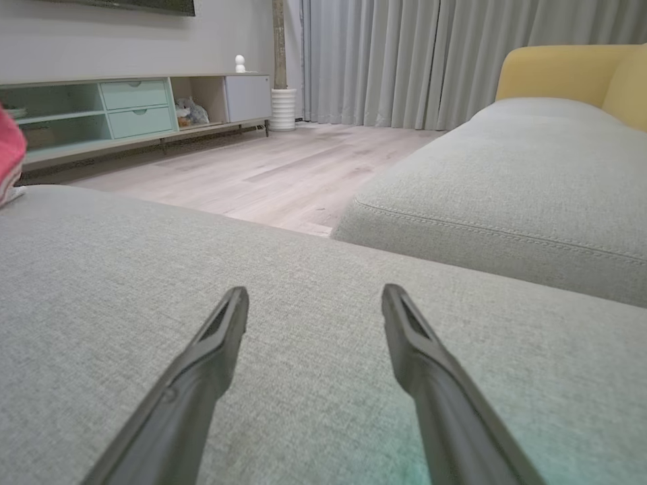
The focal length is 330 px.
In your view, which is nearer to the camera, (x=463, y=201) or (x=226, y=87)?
(x=463, y=201)

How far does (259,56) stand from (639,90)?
9.152 feet

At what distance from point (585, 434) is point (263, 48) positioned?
3.616 m

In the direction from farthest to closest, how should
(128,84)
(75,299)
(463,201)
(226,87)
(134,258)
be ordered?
(226,87) → (128,84) → (463,201) → (134,258) → (75,299)

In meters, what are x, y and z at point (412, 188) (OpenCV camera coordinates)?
(0.114, -0.069, 0.443)

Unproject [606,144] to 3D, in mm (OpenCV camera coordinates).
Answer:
(544, -188, 657)

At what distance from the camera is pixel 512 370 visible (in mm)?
123

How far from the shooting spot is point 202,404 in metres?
0.068

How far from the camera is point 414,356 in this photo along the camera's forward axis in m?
0.080

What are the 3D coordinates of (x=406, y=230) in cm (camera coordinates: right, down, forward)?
(9.9, -1.5, 40.9)

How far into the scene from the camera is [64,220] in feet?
0.868

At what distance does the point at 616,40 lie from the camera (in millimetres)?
2543

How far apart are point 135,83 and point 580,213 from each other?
2.235 meters

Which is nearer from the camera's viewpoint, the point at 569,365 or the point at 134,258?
the point at 569,365

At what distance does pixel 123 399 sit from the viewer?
0.103 metres

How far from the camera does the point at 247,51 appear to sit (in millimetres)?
2984

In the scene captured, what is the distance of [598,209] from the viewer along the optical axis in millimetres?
364

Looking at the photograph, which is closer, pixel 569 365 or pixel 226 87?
pixel 569 365

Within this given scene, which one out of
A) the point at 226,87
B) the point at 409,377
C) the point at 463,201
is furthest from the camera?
the point at 226,87

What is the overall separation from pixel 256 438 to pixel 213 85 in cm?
282.2

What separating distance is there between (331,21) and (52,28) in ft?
8.278

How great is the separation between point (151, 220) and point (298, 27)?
3.997 meters

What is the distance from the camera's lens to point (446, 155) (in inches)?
21.84
